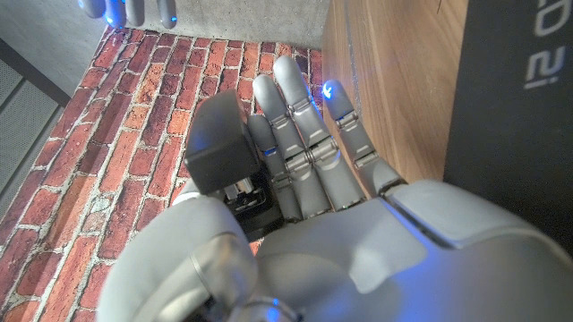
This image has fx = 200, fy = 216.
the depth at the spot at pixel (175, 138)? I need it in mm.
633 mm.
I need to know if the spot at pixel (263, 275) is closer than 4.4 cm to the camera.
No.
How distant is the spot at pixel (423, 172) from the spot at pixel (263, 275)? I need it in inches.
8.7 in.
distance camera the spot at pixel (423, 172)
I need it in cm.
21.4 cm.
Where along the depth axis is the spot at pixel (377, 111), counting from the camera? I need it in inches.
12.7 in.
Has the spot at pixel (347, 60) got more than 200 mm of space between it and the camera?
Yes.
